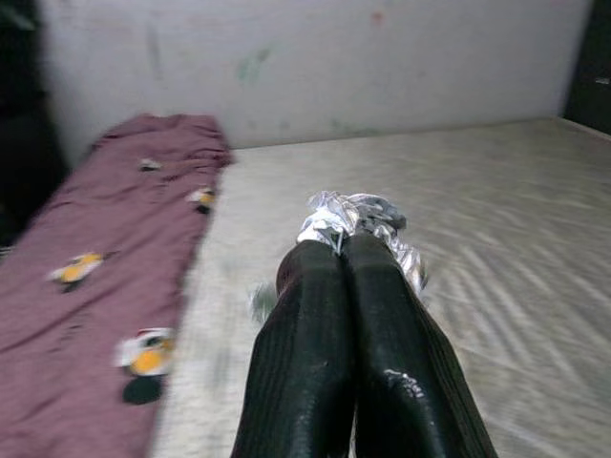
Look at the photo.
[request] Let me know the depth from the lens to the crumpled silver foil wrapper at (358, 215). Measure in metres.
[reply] 0.114 metres
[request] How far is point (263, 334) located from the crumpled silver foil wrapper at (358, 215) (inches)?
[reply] 2.2 inches
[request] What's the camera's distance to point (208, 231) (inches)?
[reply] 34.6 inches
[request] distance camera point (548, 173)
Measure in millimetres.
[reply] 1021 millimetres
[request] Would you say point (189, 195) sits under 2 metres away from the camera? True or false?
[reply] True
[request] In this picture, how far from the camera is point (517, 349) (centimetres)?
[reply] 54.2 centimetres
